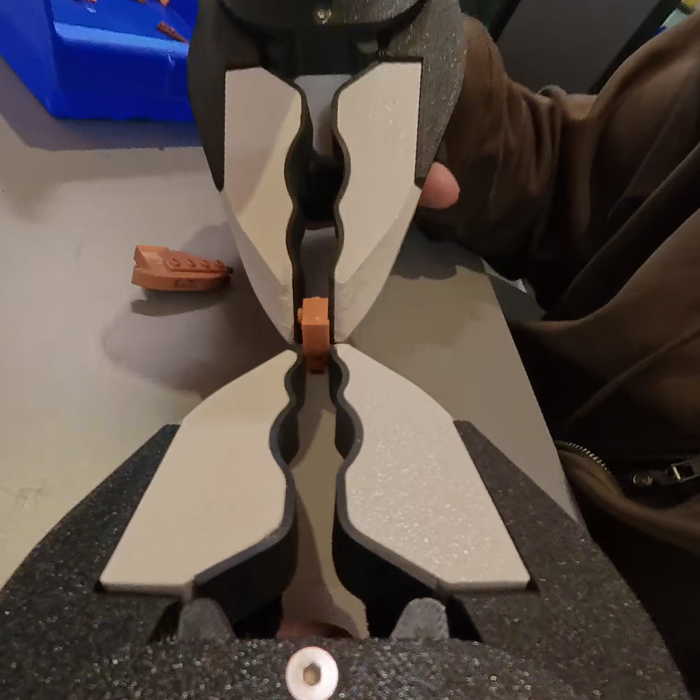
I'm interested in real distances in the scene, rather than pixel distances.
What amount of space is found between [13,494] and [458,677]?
5.69 inches

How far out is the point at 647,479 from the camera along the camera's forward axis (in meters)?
0.253

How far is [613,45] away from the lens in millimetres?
817

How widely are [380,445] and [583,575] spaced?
0.129ft

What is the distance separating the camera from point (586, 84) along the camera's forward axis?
860mm

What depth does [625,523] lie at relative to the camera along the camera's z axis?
23.2 cm

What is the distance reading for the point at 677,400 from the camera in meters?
0.245

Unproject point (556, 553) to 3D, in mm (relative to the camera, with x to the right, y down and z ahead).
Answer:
(32, 32, 68)

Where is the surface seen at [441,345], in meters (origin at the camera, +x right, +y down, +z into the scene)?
(0.059, 0.000, 0.295)

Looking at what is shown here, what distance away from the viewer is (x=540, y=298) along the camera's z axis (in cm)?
39.2

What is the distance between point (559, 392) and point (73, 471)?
0.300 m

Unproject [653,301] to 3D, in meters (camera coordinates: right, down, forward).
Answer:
(0.171, -0.025, 0.264)

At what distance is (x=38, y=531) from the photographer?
0.405 ft

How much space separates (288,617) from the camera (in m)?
0.144

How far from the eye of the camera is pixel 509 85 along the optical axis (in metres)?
0.300
